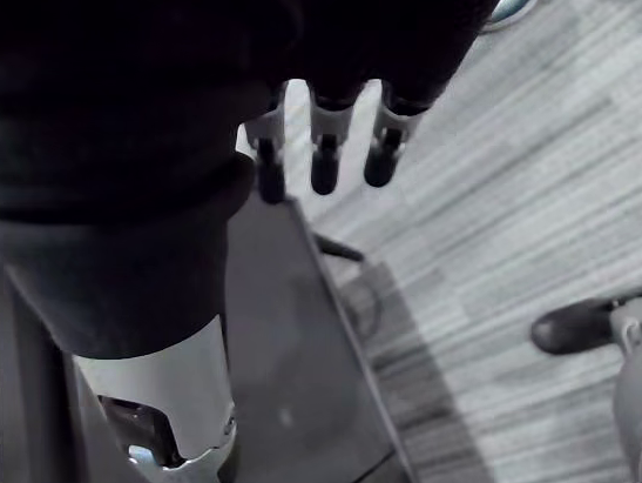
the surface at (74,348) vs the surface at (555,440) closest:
the surface at (74,348)
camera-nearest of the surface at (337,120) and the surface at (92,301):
the surface at (92,301)
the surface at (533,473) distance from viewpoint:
52cm
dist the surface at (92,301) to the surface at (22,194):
2cm
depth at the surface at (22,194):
4cm
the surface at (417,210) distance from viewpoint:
68cm
